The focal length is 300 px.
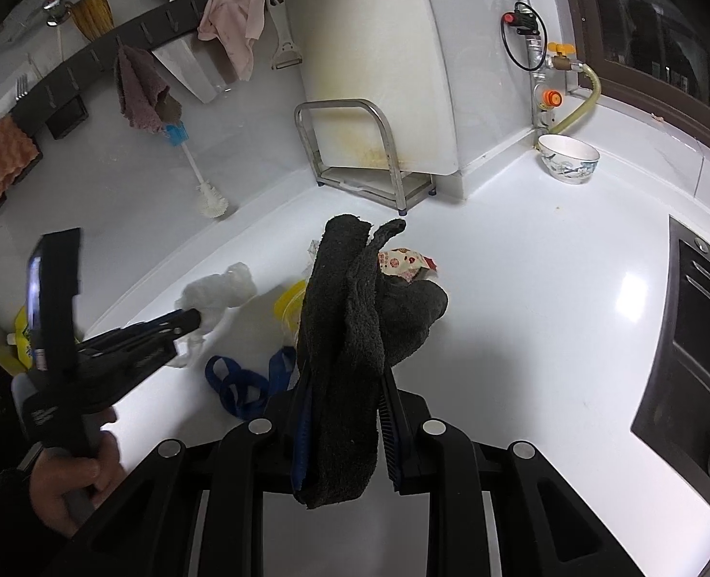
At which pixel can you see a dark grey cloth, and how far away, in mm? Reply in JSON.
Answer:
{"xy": [354, 321], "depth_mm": 111}

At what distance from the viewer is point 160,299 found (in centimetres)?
41.8

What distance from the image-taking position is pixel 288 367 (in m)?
0.243

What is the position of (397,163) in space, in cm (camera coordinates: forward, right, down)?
(34.9, 5.4, -15.9)

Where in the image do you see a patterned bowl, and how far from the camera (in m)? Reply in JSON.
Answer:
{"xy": [568, 157], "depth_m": 0.338}

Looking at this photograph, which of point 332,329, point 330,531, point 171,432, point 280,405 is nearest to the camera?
point 280,405

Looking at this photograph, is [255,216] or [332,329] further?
[255,216]

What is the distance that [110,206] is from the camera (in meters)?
0.319

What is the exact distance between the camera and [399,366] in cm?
25.0

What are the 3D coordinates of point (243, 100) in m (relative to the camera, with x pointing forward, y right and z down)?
(0.376, -0.174, -0.301)

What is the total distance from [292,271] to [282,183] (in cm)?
21.4

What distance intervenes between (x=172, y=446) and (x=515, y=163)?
1.956 feet

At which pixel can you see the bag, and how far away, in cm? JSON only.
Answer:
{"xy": [221, 288], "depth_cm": 25.4}

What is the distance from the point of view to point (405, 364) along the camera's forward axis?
25.0 cm

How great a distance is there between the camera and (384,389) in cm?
9.7

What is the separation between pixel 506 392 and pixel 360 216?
314mm

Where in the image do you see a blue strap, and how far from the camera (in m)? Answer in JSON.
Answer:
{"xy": [238, 384], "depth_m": 0.266}

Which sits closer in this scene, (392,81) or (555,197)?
(392,81)

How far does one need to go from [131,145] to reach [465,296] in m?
0.489

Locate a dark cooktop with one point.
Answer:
(690, 340)

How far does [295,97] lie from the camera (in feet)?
1.396

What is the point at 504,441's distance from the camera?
0.181 m
